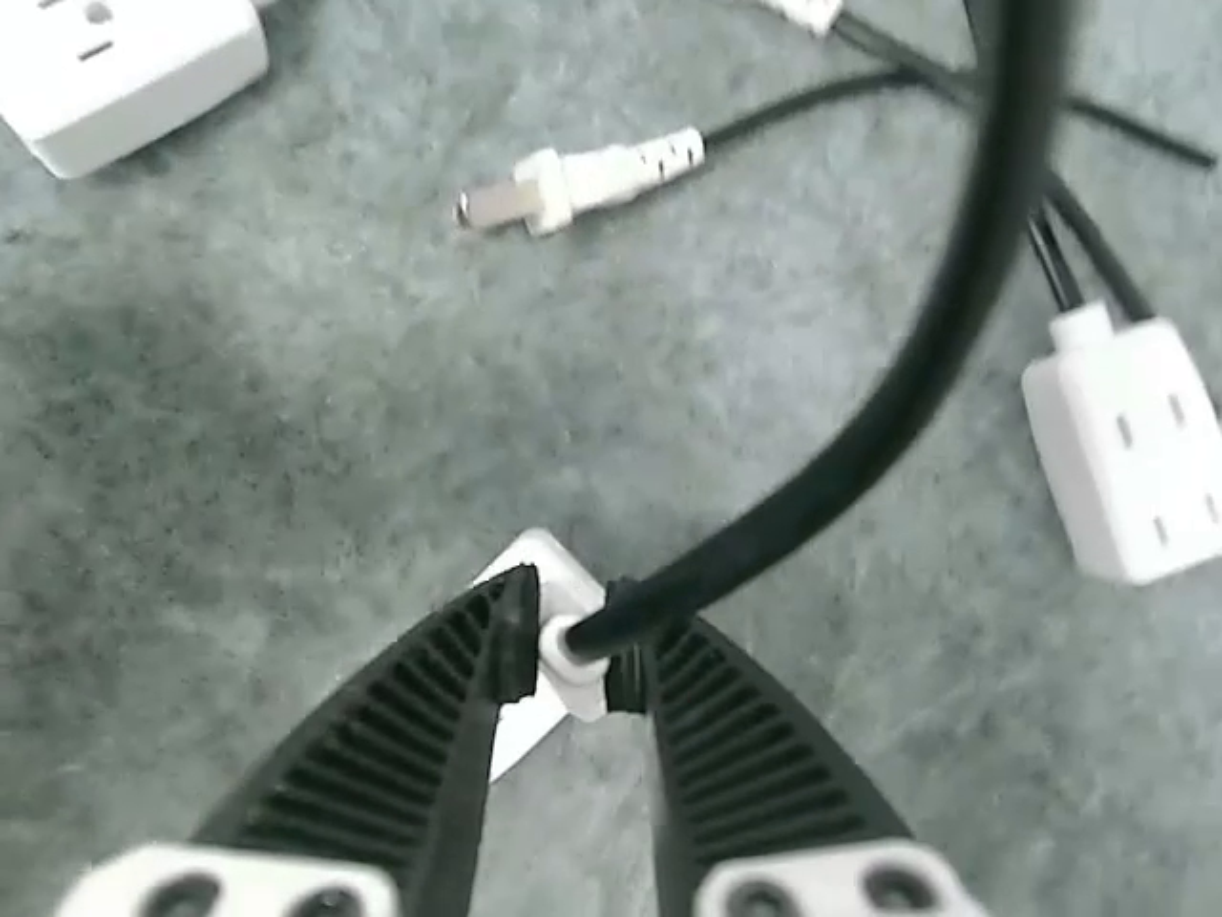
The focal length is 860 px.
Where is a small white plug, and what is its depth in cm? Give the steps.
Position in the image: (554, 186)
Endpoints: (464, 225), (693, 130)
Apparent span = sqrt((693 - 464)^2 + (225 - 130)^2) = 248 px
Actual span ≈ 5.3 cm
Depth = focal length * actual span / apparent span = 860 * 5.3 / 248 = 18.4 cm
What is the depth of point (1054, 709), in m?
0.19
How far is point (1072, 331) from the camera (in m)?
0.19
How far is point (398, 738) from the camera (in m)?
0.09
